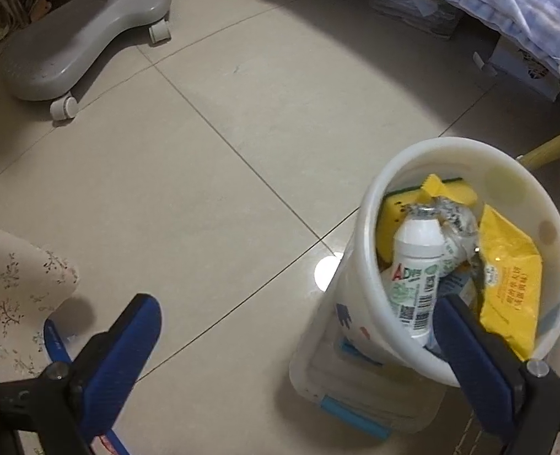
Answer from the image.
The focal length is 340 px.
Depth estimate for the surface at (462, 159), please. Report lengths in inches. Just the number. 9.7
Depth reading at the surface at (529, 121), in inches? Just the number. 25.6
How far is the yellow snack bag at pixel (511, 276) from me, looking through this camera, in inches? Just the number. 8.1
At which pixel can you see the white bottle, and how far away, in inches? (412, 269), 8.6 inches
